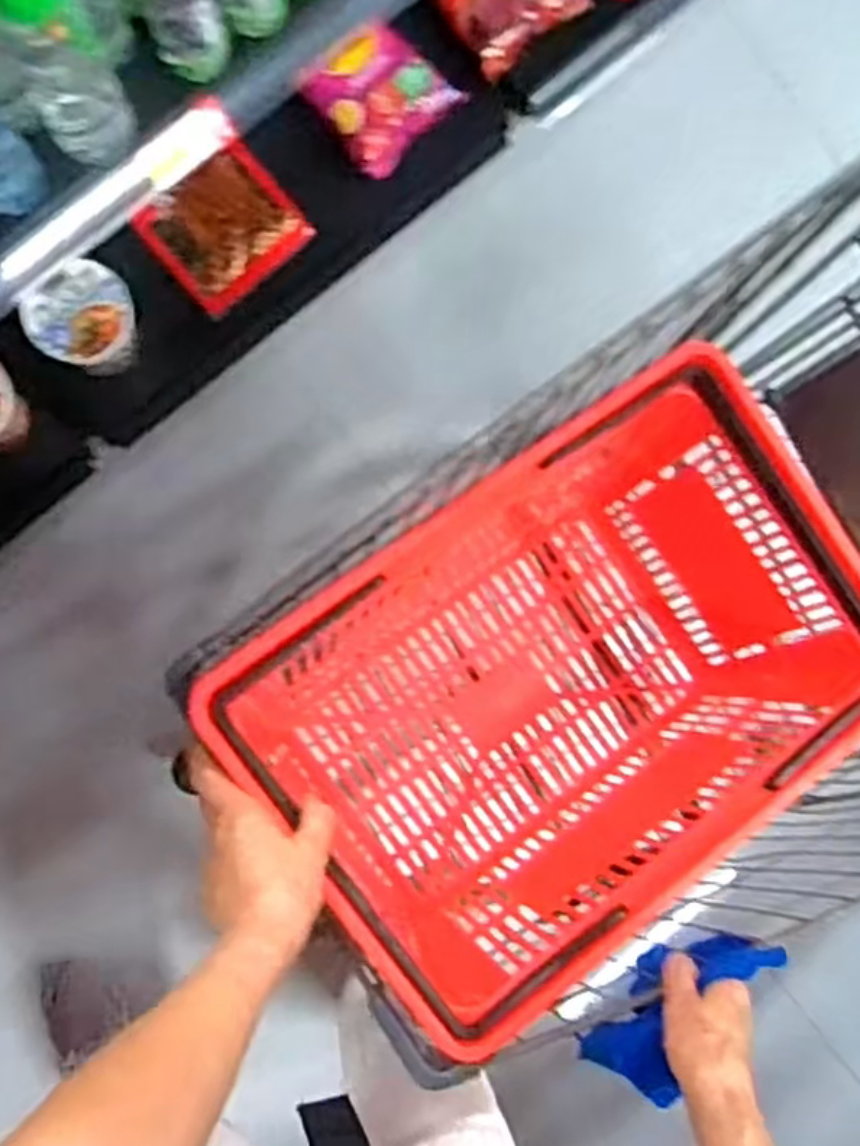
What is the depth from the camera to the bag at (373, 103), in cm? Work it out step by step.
Edges: (333, 51), (419, 139)
Actual size across the view ≈ 15.7 cm
Size in pixels = sqrt((419 - 333)^2 + (139 - 51)^2) = 123 px
Focal length ≈ 980 px
Distance = focal length * actual size / size in pixels = 980 * 15.7 / 123 = 125.1 cm
